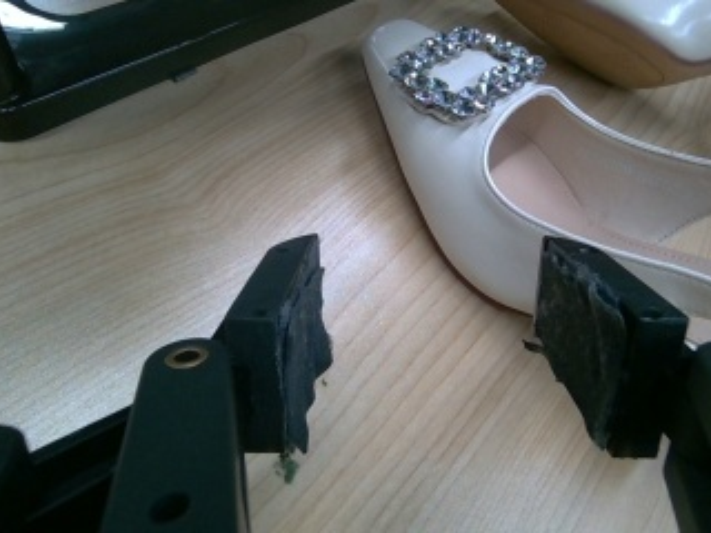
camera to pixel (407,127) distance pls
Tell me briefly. Estimated at 18.0 cm.
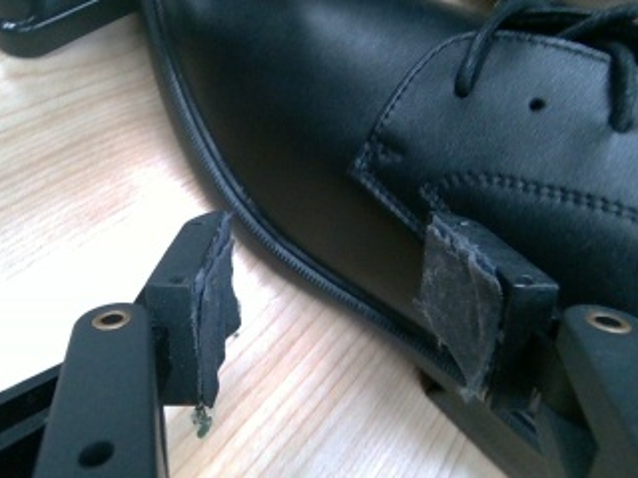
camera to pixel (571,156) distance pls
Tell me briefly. Estimated at 10.0 cm.
